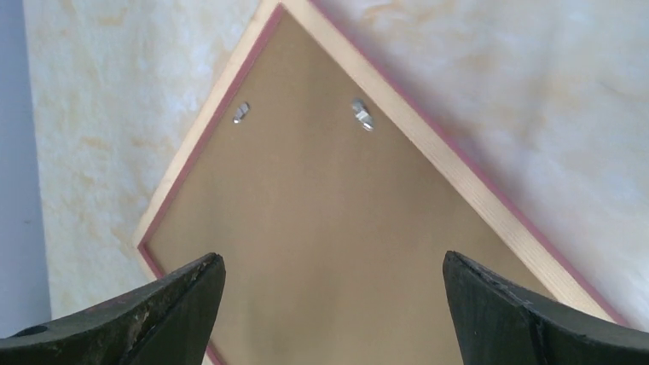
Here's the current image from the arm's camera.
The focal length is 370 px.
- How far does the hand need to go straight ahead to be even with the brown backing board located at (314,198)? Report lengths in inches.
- Around 4.7in to go.
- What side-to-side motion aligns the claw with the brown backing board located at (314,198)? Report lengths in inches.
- For the brown backing board located at (314,198): 0.8in to the left.
